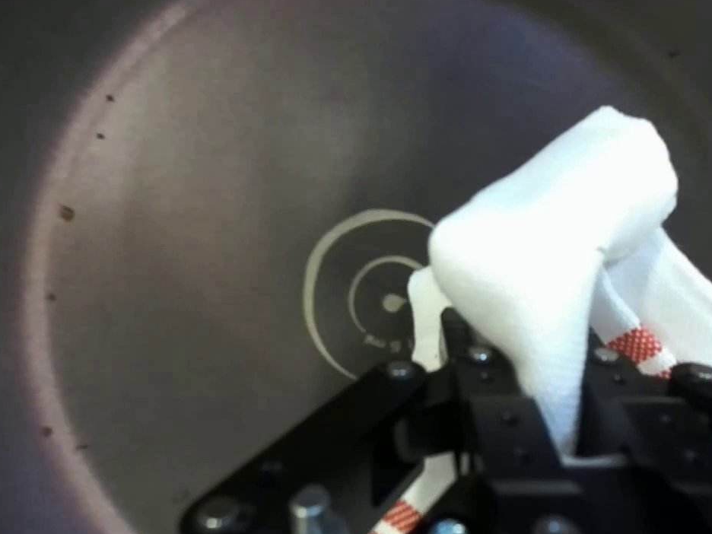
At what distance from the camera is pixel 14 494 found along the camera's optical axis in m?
0.189

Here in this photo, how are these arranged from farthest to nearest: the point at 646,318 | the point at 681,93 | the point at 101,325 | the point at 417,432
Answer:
the point at 101,325 → the point at 681,93 → the point at 646,318 → the point at 417,432

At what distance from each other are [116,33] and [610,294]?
0.170m

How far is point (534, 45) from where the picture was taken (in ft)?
0.573

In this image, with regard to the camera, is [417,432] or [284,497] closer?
[284,497]

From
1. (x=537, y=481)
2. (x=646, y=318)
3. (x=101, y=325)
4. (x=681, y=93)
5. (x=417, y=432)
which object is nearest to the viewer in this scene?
(x=537, y=481)

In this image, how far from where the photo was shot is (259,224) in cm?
18.7

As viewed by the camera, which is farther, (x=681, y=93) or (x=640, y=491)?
(x=681, y=93)

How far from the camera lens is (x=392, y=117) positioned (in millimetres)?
180

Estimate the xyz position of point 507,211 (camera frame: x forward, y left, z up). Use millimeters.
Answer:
(132, -37, 13)

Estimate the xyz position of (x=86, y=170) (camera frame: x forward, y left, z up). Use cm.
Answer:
(19.1, 8.7, 3.2)

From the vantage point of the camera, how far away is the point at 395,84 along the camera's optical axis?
0.180m

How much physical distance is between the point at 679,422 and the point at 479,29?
0.134 m

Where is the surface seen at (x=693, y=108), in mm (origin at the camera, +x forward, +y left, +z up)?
(169, -107, 50)

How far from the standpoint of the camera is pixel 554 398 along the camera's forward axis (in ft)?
0.382

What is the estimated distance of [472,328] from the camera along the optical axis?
0.447 ft

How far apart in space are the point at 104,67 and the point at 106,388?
0.105m

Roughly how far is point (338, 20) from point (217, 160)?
2.34 inches

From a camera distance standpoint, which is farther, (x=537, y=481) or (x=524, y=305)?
(x=524, y=305)

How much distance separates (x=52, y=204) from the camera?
0.631ft

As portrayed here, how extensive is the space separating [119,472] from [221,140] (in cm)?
11.6

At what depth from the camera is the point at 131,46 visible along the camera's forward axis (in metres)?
0.186

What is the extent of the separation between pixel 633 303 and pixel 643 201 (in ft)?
0.102
